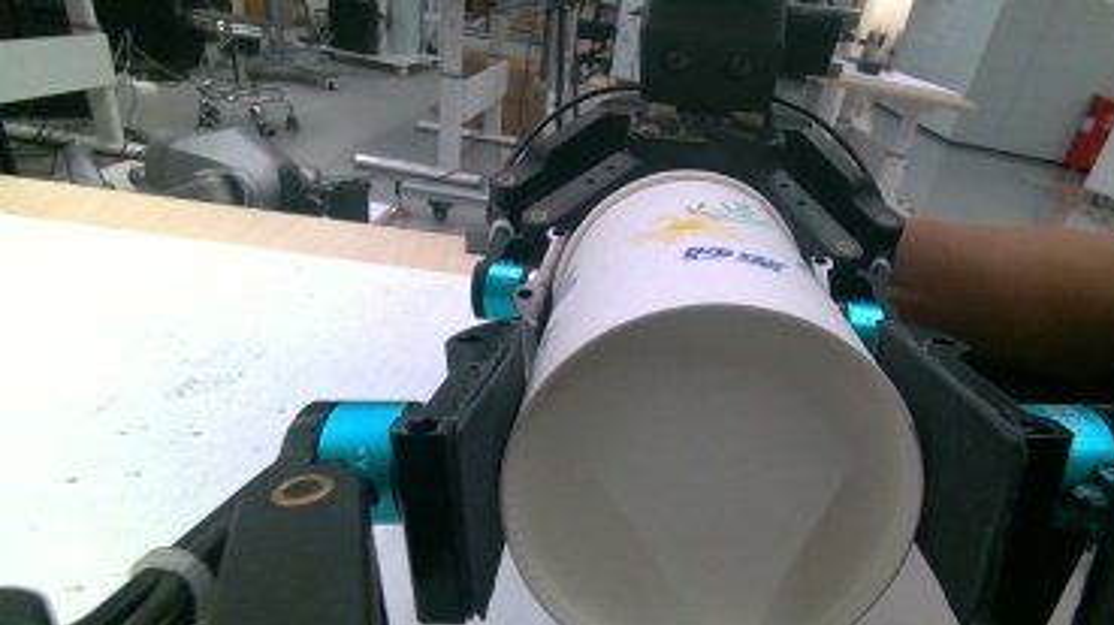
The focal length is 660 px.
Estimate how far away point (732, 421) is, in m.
0.08
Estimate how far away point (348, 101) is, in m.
3.45
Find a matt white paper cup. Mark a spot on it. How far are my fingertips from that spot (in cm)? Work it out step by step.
Where the fingertips would meet: at (696, 405), depth ≈ 11.4 cm
Matt white paper cup: at (713, 460), depth ≈ 8.2 cm
Forward = object depth − fingertip depth = 8.2 − 11.4 = -3.2 cm
Right of the fingertips ≈ 0.0 cm
Down from the fingertips ≈ 0.5 cm
Distance = √(forward² + right² + down²) = √((-3.2)² + 0.0² + 0.5²) = 3.2 cm
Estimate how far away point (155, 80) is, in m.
2.98
